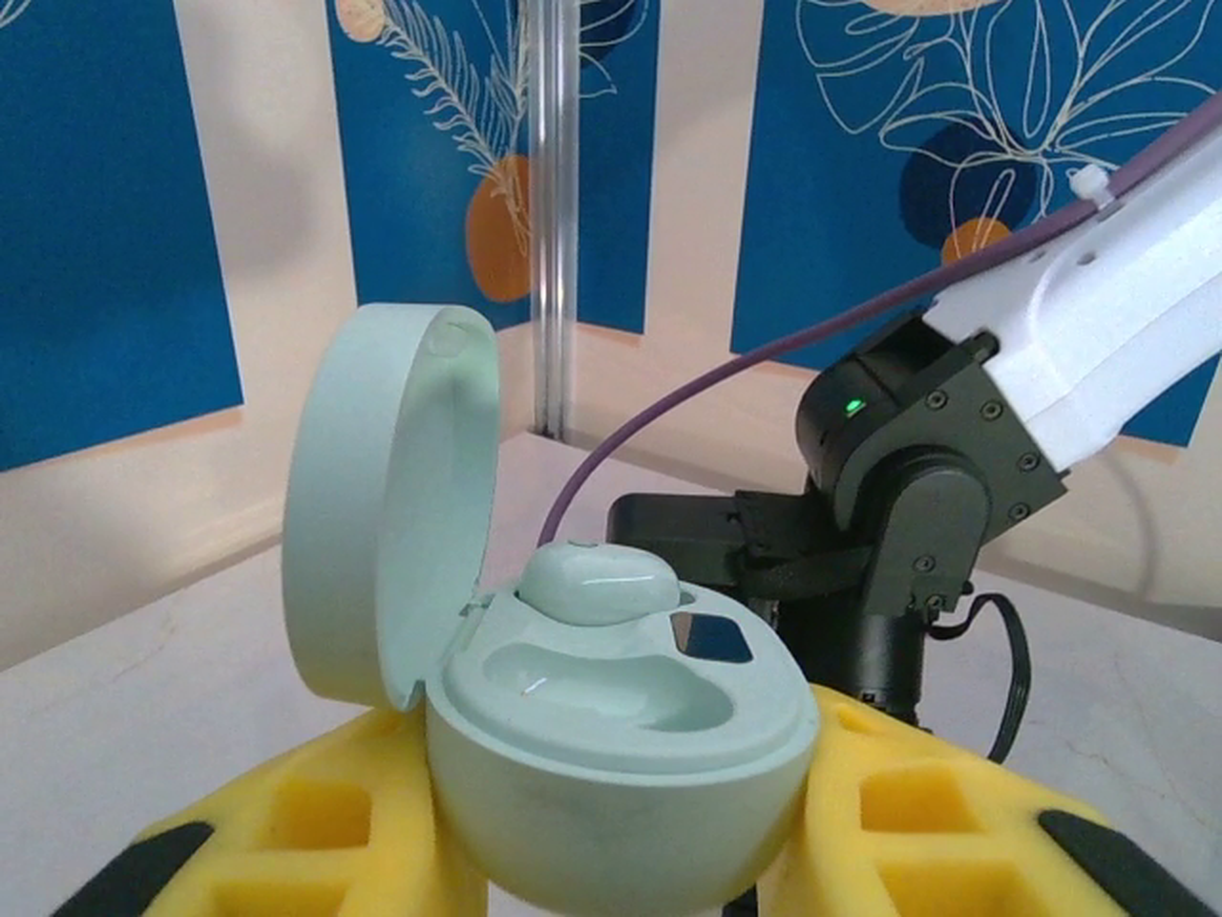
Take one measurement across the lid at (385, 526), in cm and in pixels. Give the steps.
Actual size ≈ 3.7 cm
Edge pixels: (364, 704), (413, 306)
Apparent size = sqrt((413 - 364)^2 + (704 - 306)^2) = 401 px
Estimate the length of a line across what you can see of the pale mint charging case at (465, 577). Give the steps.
Actual size ≈ 5.6 cm
Edge pixels: (306, 405), (748, 883)
Apparent size = sqrt((748 - 306)^2 + (883 - 405)^2) = 651 px
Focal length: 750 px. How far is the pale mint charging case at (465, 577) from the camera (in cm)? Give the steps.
Distance from the camera = focal length * actual size / apparent size = 750 * 5.6 / 651 = 6.5 cm
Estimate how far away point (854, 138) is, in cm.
68.2
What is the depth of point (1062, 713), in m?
0.498
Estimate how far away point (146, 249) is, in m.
0.538
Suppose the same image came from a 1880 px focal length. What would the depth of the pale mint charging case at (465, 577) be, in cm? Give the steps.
Distance from the camera = focal length * actual size / apparent size = 1880 * 5.6 / 651 = 16.2 cm
